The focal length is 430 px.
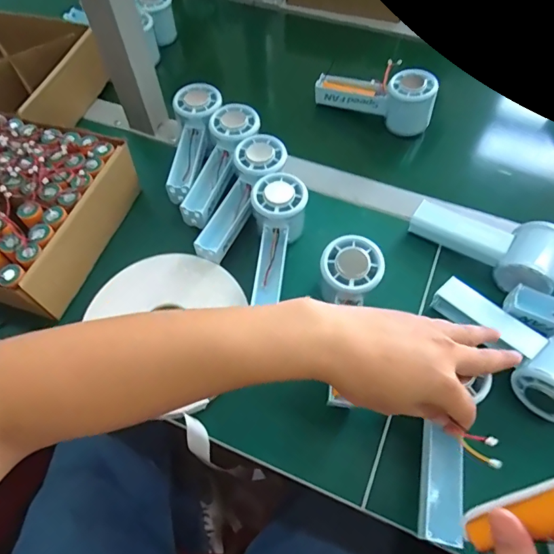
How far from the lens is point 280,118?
914mm

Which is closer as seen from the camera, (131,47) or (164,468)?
(131,47)

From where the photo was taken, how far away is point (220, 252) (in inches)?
17.18

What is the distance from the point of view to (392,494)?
0.35 meters

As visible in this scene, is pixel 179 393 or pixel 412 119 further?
pixel 412 119

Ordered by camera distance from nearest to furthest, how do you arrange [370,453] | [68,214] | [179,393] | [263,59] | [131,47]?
[179,393]
[370,453]
[68,214]
[131,47]
[263,59]

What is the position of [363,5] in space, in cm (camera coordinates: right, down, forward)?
(13.4, -42.1, 66.0)

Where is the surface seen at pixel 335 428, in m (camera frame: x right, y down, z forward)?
(0.053, 0.137, 0.384)

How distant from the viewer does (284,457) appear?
37.8cm

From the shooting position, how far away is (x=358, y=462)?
0.36 metres

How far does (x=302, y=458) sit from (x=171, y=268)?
22.5cm

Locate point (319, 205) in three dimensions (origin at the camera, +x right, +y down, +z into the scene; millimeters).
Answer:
(46, -78, 465)

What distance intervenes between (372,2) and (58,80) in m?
0.47

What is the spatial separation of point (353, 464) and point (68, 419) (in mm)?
231

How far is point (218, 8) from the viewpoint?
0.86 meters

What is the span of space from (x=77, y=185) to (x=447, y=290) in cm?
37.8

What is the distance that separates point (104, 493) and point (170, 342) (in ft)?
1.17

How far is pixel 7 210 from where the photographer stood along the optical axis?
40.1 cm

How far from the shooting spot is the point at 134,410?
0.28 m

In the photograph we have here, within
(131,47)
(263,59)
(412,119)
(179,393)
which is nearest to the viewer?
(179,393)

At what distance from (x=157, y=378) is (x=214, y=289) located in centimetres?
17.4

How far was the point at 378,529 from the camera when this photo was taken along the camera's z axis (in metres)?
0.56

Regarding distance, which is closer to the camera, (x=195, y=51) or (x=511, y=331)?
(x=511, y=331)
